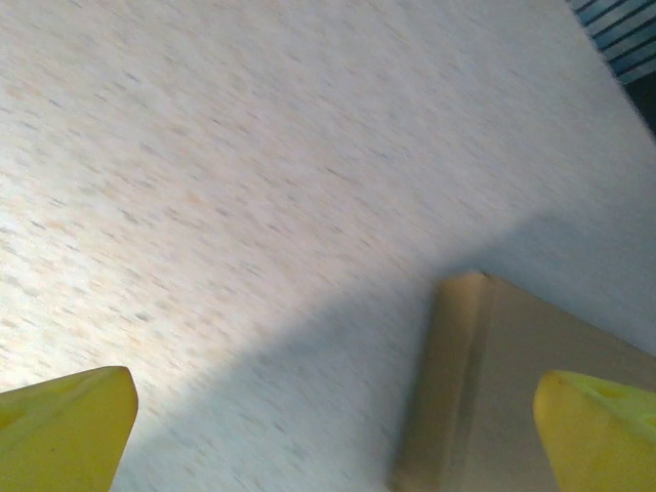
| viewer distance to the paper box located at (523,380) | 28 centimeters |
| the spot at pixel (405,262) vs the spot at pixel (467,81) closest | the spot at pixel (405,262) |
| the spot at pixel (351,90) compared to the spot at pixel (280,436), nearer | the spot at pixel (280,436) |
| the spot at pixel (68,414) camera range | 7 centimeters |
